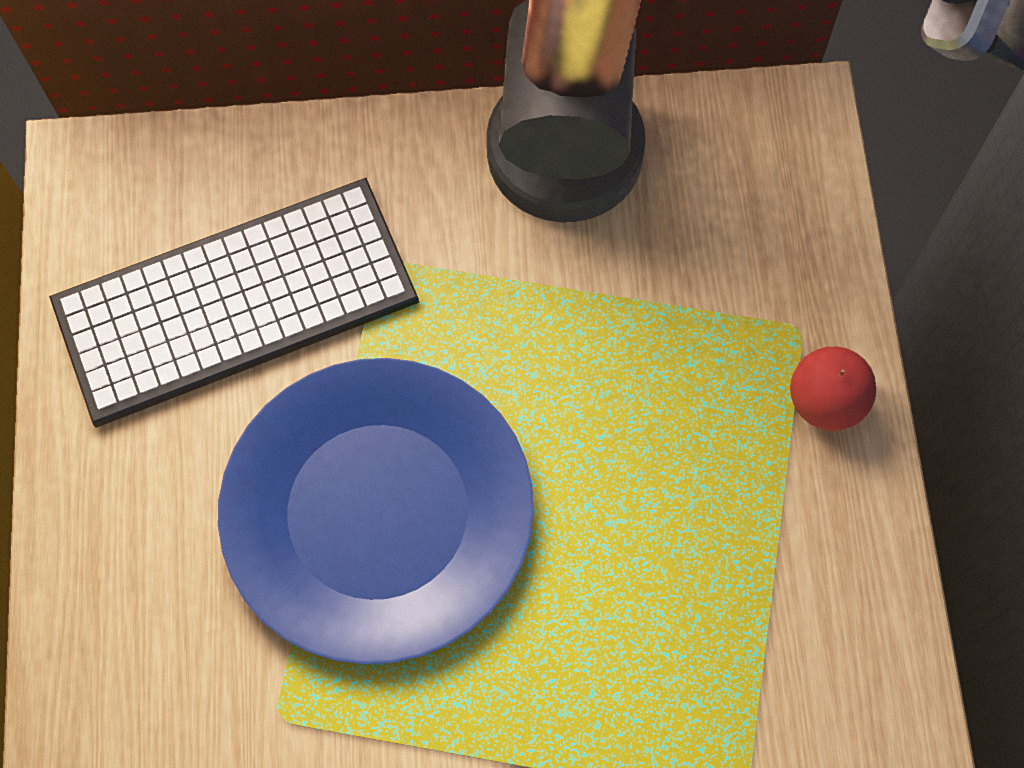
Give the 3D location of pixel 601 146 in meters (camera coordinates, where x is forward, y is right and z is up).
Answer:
(1.260, 0.075, 0.198)

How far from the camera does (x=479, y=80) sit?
156.5 cm

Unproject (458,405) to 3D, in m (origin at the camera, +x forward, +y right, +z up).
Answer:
(1.296, -0.046, -0.018)

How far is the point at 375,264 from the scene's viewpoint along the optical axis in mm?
1341

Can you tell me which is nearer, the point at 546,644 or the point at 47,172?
the point at 546,644

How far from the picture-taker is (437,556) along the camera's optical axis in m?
1.263

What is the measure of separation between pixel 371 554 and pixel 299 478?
92 millimetres

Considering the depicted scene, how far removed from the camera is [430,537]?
1.269 metres

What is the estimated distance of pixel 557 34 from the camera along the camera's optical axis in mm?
1149

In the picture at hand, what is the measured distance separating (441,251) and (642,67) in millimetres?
350

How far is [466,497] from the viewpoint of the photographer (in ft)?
4.201

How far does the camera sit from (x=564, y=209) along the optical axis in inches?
53.01

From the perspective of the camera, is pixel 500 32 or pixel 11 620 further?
pixel 500 32

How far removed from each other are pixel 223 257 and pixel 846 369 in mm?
552

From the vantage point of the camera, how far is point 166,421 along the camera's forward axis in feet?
4.310

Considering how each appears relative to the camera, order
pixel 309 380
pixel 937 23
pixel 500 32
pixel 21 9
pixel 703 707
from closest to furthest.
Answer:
pixel 937 23
pixel 703 707
pixel 309 380
pixel 21 9
pixel 500 32

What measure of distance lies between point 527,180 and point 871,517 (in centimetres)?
42.0

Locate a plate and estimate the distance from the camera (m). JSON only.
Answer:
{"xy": [375, 510], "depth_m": 1.277}
